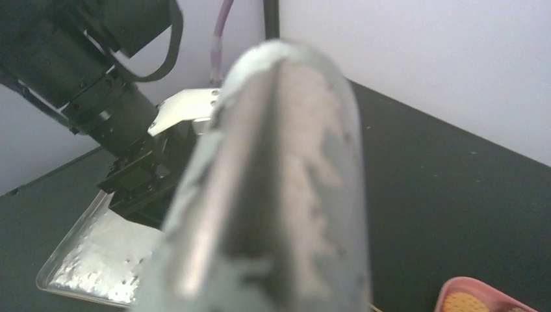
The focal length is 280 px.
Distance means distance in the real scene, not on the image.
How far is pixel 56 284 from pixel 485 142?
0.672 meters

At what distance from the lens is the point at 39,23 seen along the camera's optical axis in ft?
0.556

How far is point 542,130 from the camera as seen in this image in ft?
1.428

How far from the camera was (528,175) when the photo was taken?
42.7cm

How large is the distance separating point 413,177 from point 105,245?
1.496ft

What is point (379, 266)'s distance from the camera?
1.128 ft

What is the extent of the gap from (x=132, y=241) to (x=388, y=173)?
1.270ft

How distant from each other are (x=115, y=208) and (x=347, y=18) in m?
0.556

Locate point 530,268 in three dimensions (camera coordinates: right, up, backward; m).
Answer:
(0.309, -0.133, -0.334)

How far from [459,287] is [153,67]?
24.73 inches

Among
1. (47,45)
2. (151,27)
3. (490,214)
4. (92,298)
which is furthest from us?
(490,214)

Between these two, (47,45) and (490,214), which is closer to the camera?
(47,45)

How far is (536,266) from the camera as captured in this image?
0.334 metres

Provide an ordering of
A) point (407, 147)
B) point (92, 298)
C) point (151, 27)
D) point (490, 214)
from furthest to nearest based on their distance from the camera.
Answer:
1. point (407, 147)
2. point (490, 214)
3. point (92, 298)
4. point (151, 27)

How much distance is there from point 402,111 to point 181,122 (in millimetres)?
463

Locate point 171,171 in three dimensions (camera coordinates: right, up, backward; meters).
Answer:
(-0.081, -0.012, -0.226)

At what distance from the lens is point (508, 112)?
1.498 feet

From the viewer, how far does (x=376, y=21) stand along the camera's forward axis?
1.756 feet

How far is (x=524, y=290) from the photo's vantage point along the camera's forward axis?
1.042 feet

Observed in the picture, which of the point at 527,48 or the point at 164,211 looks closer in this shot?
the point at 164,211

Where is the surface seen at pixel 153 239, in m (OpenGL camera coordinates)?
(-0.161, -0.112, -0.378)

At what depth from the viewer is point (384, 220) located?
0.386 m

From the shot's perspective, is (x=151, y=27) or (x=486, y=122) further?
(x=486, y=122)
